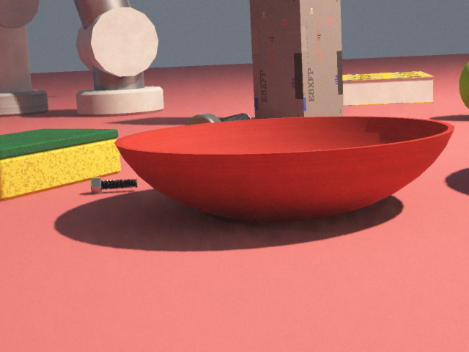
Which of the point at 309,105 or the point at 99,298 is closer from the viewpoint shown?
the point at 99,298

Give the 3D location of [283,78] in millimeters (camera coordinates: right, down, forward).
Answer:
(52, -103, 838)

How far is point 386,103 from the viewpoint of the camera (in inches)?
41.39

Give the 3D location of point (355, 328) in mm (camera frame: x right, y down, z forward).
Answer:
(34, 42, 220)

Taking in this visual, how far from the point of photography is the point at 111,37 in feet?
3.515

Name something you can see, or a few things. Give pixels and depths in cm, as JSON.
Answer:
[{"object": "book", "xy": [388, 88], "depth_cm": 105.0}, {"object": "bowl", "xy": [285, 173], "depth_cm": 31.7}]

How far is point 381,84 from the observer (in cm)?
105.0

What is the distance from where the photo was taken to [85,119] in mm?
1063

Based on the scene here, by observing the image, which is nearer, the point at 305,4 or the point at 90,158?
the point at 90,158

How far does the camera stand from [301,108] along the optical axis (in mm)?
826

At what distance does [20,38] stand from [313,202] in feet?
3.184

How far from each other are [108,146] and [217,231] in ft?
0.657

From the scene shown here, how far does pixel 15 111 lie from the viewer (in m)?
1.190

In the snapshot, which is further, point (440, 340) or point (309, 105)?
point (309, 105)

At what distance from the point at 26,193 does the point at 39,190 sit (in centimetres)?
1.0

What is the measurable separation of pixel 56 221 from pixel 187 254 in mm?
103

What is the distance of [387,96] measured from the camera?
105.2 cm

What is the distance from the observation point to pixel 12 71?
1203 mm
